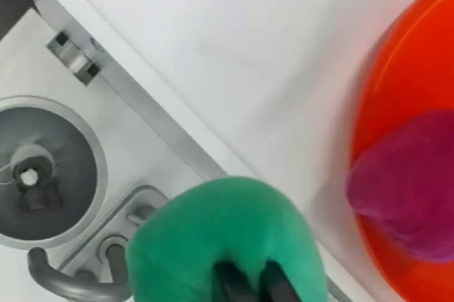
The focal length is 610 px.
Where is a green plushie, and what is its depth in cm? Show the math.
Position in the image: (234, 222)
Edges: (128, 250), (315, 243)
Size in the image = sqrt((315 - 128)^2 + (250 - 243)^2) = 187 px
Actual size ≈ 5.4 cm
Distance = focal length * actual size / size in the image = 610 * 5.4 / 187 = 17.6 cm
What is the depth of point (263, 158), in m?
0.271
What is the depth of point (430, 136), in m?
0.244
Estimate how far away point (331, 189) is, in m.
0.279
